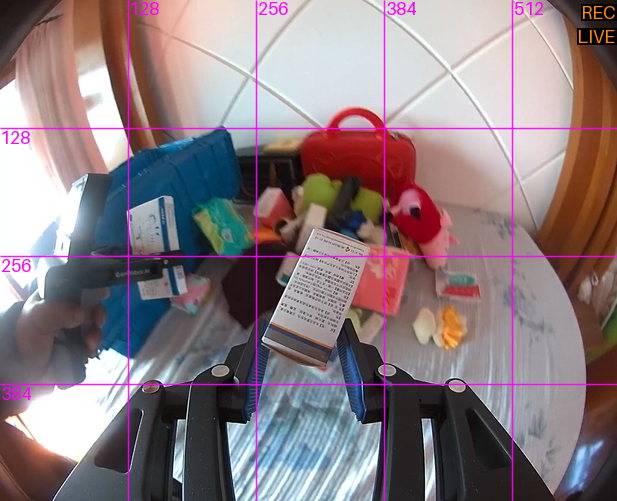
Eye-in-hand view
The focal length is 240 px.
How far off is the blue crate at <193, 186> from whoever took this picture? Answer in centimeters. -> about 46.1 cm
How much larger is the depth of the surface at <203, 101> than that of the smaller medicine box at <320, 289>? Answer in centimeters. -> about 55.8 cm
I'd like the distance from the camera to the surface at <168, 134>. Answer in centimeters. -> about 79.6 cm
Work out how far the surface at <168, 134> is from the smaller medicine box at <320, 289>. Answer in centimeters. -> about 107.7 cm
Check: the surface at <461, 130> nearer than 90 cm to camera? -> yes
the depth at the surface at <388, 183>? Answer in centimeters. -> about 53.6 cm
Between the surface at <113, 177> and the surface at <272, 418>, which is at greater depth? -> the surface at <113, 177>
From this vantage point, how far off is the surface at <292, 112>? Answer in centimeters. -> about 63.9 cm
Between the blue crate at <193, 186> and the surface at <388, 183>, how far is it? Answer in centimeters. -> about 46.0 cm
